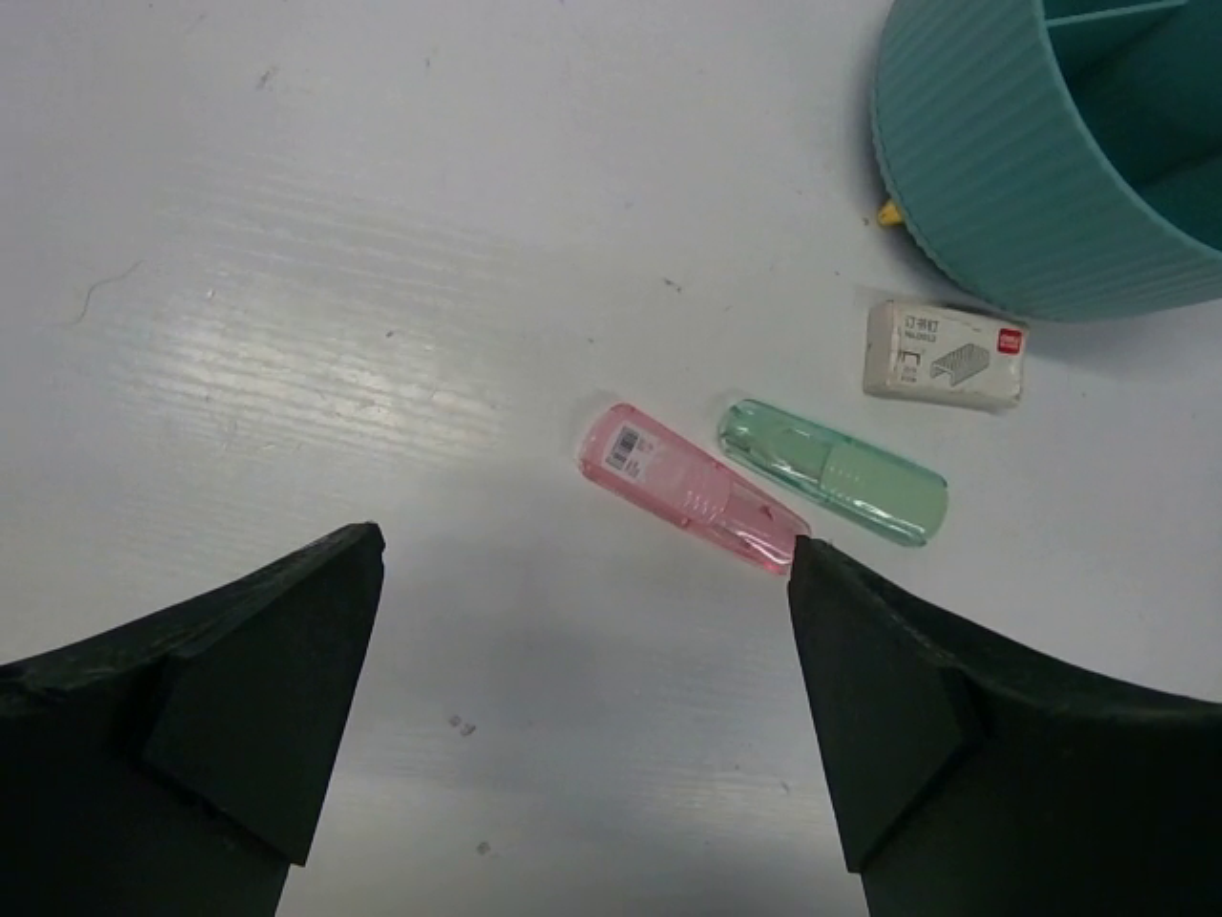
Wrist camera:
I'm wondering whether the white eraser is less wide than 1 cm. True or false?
false
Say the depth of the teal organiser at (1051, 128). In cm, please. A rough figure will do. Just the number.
18
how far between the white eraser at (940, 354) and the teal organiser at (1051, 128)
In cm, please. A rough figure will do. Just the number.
9
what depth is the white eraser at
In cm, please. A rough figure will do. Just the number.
26
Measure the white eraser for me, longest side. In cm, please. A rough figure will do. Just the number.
6
